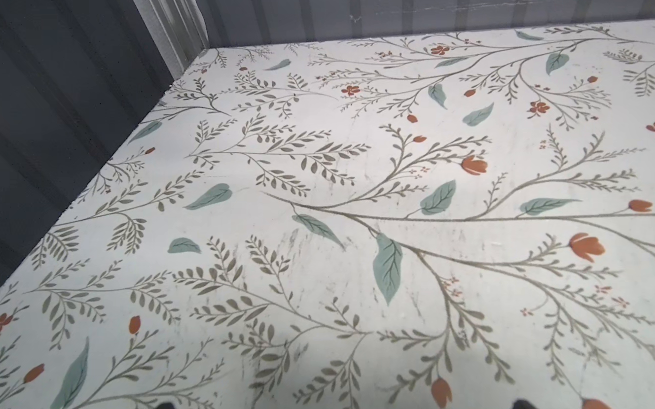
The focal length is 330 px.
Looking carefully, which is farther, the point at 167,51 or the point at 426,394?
the point at 167,51

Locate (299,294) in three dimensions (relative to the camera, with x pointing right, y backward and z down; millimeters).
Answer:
(-15, -179, 46)

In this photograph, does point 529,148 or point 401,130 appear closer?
point 529,148

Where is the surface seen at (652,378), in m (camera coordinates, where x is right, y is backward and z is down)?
(0.129, -0.121, 0.065)

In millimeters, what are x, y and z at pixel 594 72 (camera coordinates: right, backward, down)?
(211, -260, -97)

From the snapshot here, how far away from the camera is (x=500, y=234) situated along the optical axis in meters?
0.180

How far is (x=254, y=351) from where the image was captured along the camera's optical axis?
0.163 m

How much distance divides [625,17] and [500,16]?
10.9 centimetres

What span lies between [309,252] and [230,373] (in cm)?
7.3

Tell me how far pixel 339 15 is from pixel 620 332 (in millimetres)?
368

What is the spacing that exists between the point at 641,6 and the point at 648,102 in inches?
5.64

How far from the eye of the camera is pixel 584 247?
165mm

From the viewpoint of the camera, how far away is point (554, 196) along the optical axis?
18.9 cm

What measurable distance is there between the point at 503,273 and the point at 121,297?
0.217 m

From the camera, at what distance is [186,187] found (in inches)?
10.19

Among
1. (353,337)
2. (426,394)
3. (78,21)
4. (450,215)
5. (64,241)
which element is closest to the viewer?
(426,394)

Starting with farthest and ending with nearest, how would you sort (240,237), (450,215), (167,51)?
(167,51), (240,237), (450,215)

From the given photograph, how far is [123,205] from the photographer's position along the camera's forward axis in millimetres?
259

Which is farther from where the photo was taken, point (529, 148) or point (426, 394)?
point (529, 148)

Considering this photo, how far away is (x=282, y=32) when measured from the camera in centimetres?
41.4

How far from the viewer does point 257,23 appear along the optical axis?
0.415m

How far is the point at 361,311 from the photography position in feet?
0.544

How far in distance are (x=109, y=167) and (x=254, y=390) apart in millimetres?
241
